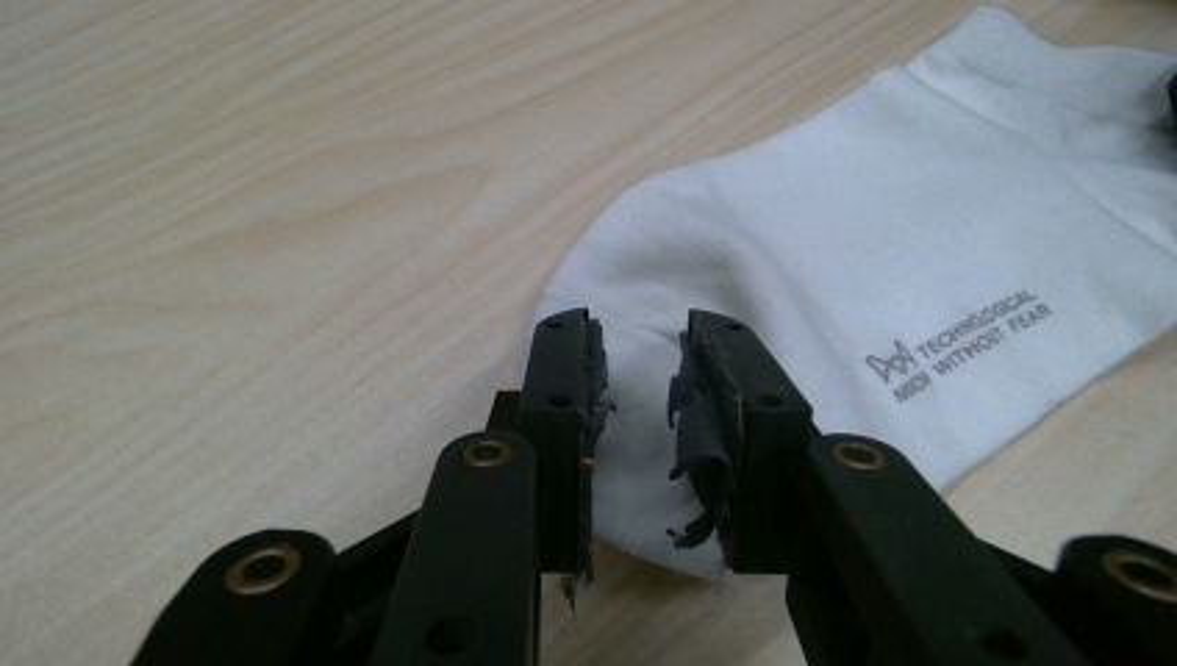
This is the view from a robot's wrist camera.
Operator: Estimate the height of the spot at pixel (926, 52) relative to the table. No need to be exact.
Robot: around 0 millimeters
